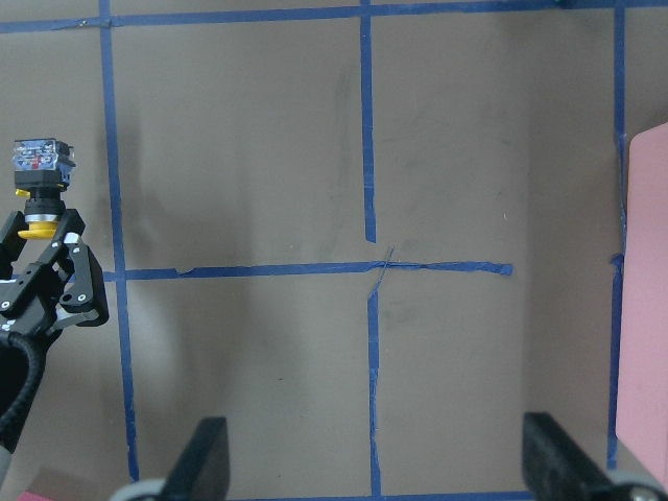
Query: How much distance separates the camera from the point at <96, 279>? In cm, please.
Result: 37.1 cm.
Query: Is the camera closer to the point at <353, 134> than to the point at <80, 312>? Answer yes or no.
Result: No.
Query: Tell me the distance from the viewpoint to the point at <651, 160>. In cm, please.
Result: 42.1 cm.
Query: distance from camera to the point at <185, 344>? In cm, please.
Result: 48.4 cm.
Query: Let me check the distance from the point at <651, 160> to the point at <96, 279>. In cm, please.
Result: 47.2 cm.
